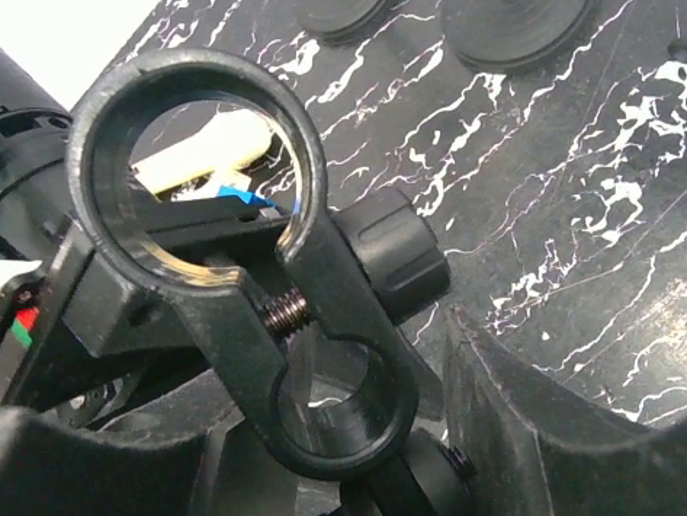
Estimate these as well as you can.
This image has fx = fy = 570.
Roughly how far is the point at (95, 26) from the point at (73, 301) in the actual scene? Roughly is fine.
68 centimetres
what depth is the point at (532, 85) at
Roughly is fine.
39 centimetres
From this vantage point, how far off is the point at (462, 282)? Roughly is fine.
39 centimetres
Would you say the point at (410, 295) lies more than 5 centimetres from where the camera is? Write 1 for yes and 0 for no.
1
